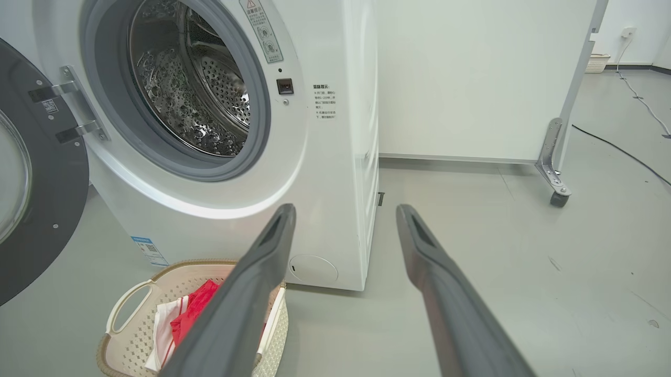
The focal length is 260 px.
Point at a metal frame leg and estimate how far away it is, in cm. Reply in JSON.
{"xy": [543, 164], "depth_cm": 87.1}
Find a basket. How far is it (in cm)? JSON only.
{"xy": [127, 344], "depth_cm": 42.4}
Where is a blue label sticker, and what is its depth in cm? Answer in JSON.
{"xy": [148, 247], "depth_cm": 63.9}
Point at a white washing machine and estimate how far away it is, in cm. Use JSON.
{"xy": [215, 90], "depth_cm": 78.8}
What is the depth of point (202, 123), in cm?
75.9
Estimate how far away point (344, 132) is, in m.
0.364
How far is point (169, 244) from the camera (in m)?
0.607
